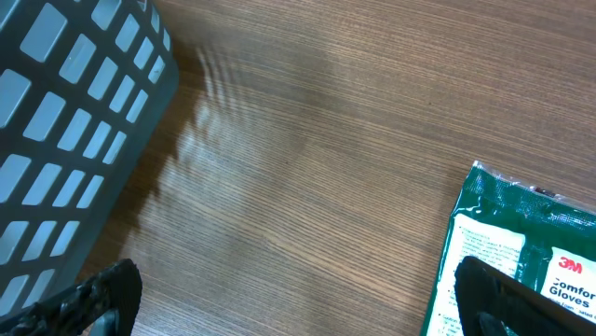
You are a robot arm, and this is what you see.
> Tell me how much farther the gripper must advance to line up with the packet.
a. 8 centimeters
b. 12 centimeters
b
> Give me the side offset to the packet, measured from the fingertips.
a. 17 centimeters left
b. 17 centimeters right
b
